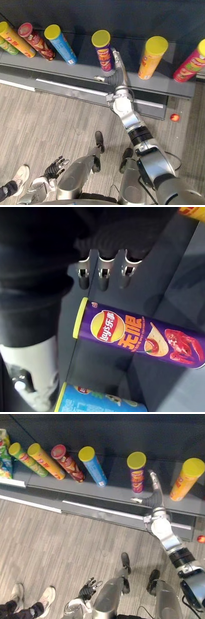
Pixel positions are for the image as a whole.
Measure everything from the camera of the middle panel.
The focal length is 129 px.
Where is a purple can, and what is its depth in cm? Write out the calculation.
Pixel: (143, 339)
Opposite edges: (141, 352), (150, 318)
Span in pixels = sqrt((150 - 141)^2 + (352 - 318)^2) = 35 px
Physical span: about 4.9 cm
Depth = focal length * physical span / span in pixels = 129 * 4.9 / 35 = 18.1 cm
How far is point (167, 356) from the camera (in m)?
0.175
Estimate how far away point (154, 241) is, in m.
0.073
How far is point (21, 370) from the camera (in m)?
0.067
